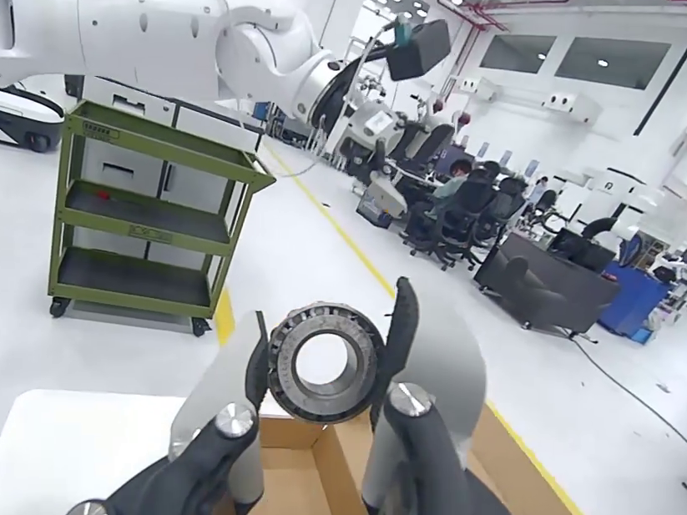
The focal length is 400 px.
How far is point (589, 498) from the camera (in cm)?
177.6
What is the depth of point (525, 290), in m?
3.214
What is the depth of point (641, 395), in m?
2.980
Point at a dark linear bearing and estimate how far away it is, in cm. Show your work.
Position in the image: (341, 398)
Opposite edges: (311, 422), (335, 304)
Span in pixels = √((335 - 311)² + (422 - 304)²) = 120 px
True span ≈ 3.6 cm
Depth = focal length × true span / span in pixels = 400 × 3.6 / 120 = 12.0 cm
